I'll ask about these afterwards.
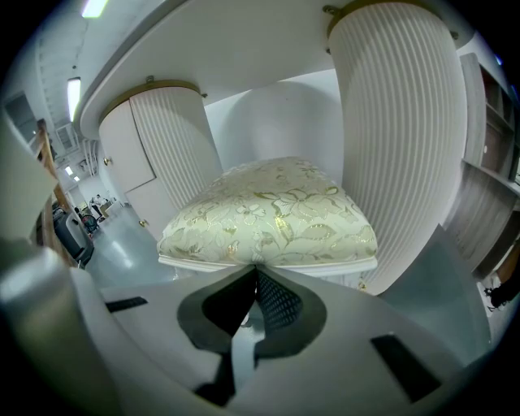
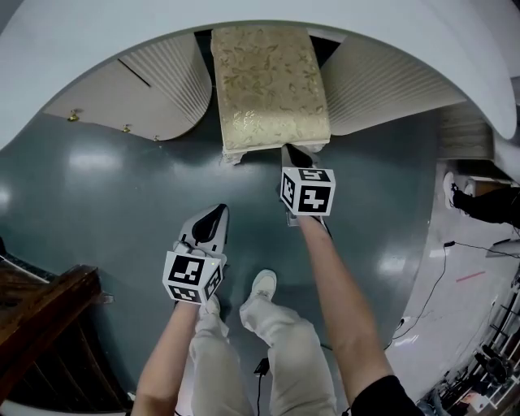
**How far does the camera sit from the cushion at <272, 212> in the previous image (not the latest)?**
12.4 centimeters

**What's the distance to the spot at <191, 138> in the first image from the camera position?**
28.8 centimeters

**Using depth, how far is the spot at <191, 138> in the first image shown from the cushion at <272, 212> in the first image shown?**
32.1 centimeters

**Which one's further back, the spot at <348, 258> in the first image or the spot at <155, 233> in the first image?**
The spot at <155, 233> in the first image

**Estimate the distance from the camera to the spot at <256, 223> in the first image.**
12.1 centimeters

